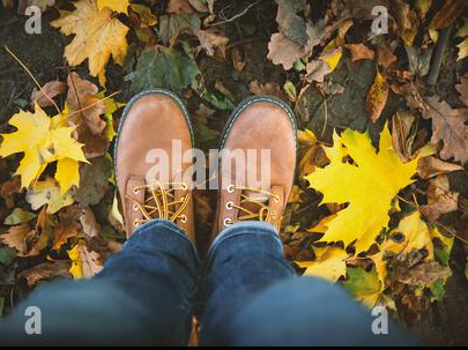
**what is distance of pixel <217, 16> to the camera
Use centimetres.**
85.5 cm.

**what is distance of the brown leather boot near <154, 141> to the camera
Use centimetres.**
90.6 cm.

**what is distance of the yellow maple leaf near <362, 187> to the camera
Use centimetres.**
83.5 cm.

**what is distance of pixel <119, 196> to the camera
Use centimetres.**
90.6 cm.

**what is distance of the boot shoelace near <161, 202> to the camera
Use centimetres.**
87.8 cm.

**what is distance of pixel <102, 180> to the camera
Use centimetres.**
89.5 cm.

